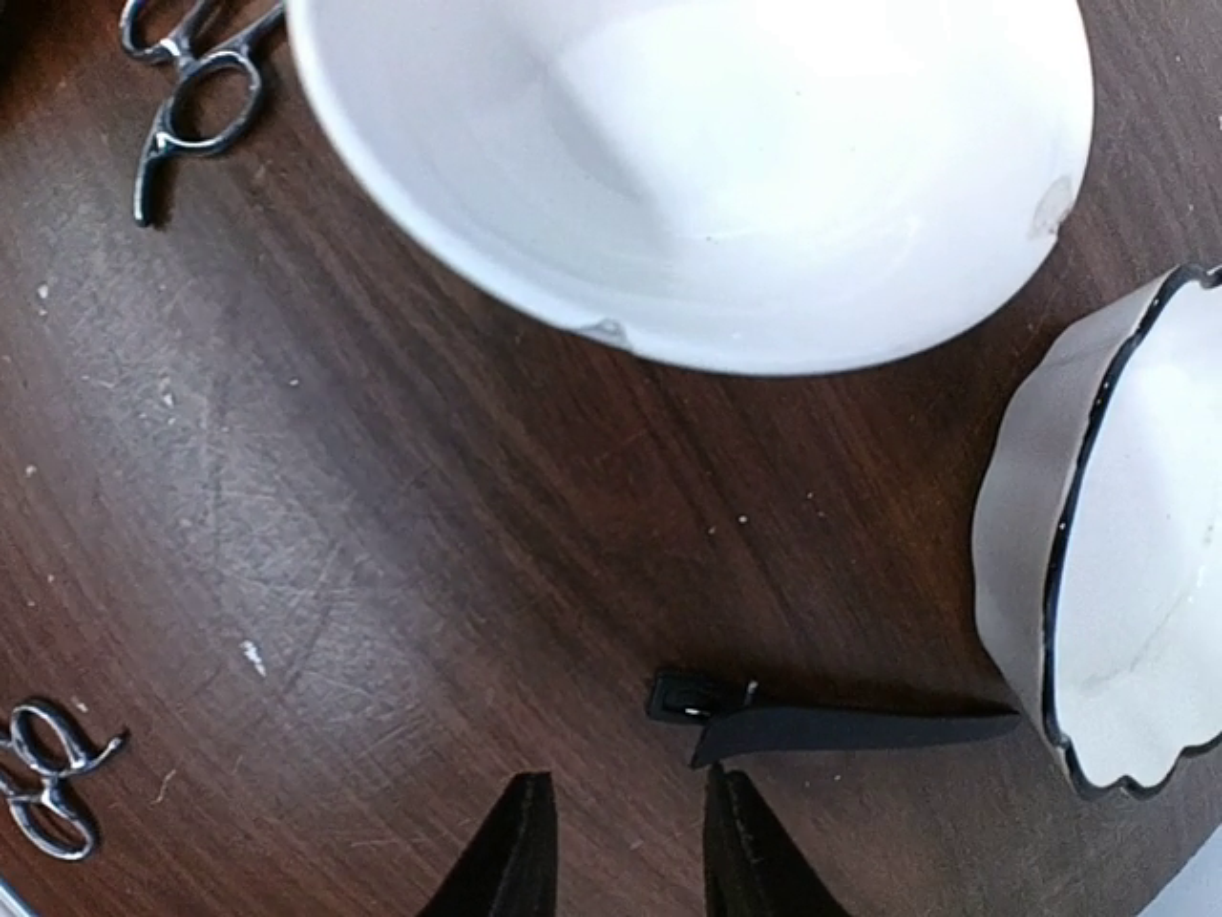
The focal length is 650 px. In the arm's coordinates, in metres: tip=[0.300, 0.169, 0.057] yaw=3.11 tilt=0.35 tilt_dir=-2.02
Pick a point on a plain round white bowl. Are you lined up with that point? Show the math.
Plain round white bowl: at (707, 172)
Spot straight below the gripper: (598, 678)
Offset right in the picture: about 0.023 m
Offset up in the picture: about 0.108 m
Picture right, in the arm's axes = (cos(yaw), sin(yaw)) = (cos(3.11), sin(3.11)) = (-1.000, 0.032)
Picture up, in the arm's axes = (-sin(yaw), cos(yaw)) = (-0.032, -1.000)
Move = offset right * picture right + offset up * picture up = 0.023 * (-1.000, 0.032) + 0.108 * (-0.032, -1.000) = (-0.026, -0.107) m
Target = tip + move = (0.300, 0.169) + (-0.026, -0.107) = (0.274, 0.062) m
Length of the move = sqrt((-0.026)^2 + (-0.107)^2) = 0.110 m
Lined up (within 0.02 m)? 0.110 >= 0.02, so no
